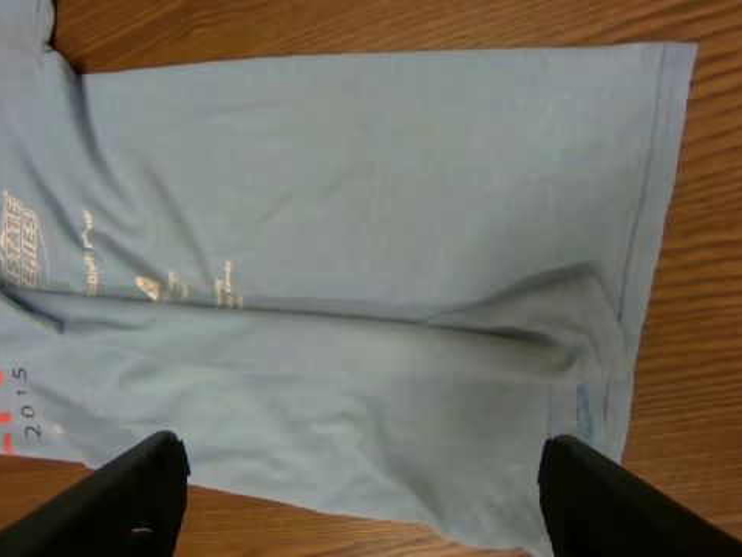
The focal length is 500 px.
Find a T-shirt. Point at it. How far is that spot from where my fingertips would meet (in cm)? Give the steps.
Where the fingertips would meet: at (360, 460), depth ~ 9.5 cm
T-shirt: at (296, 257), depth ~ 33.3 cm
Forward = object depth - fingertip depth = 33.3 - 9.5 = 23.8 cm
Right of the fingertips ~ -4.3 cm
Down from the fingertips ~ -4.7 cm
Straight-line distance = sqrt(forward**2 + right**2 + down**2) = sqrt(23.8**2 + (-4.3)**2 + (-4.7)**2) = 24.6 cm
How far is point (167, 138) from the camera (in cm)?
34.7
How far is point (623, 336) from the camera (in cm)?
28.7
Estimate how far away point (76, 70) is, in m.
0.361
